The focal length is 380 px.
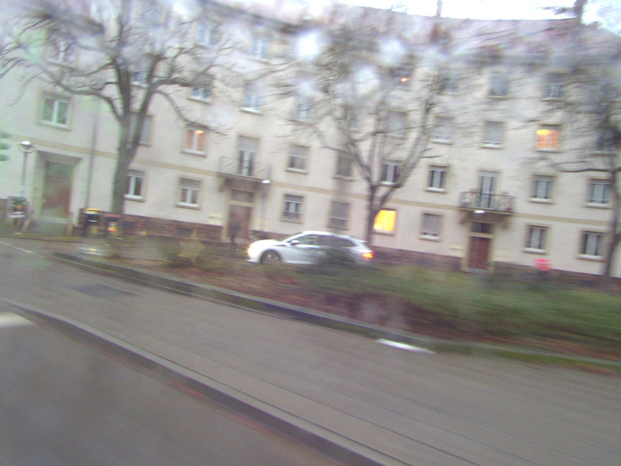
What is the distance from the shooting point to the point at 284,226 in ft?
79.5

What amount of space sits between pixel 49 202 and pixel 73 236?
212 inches

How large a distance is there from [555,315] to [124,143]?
1839 centimetres

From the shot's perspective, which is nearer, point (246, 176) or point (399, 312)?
point (399, 312)

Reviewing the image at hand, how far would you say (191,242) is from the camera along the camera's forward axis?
2184cm

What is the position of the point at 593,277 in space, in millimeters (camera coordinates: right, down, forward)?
(16627, 2483, 21532)

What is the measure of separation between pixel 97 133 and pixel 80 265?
14.2m

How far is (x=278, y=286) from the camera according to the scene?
28.8ft

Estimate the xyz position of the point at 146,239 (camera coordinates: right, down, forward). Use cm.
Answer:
(-813, 34, 1961)

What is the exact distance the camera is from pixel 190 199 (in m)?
23.3

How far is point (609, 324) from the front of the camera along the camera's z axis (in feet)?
16.4

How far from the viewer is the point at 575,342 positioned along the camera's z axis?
5282 mm

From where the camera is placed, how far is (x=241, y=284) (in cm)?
858

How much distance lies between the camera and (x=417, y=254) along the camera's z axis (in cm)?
2426

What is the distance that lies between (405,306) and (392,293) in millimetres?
283

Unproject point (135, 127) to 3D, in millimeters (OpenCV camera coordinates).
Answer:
(-8154, -4738, 18595)

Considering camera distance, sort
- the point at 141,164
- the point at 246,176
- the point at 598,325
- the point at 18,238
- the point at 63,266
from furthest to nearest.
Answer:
the point at 246,176 → the point at 141,164 → the point at 18,238 → the point at 63,266 → the point at 598,325

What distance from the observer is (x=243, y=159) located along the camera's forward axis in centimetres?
2848

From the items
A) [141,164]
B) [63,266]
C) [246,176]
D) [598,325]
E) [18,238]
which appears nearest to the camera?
[598,325]

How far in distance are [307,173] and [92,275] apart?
16804 mm

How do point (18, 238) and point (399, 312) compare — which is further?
point (18, 238)

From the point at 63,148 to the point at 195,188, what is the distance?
6.64 m

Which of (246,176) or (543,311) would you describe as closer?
(543,311)
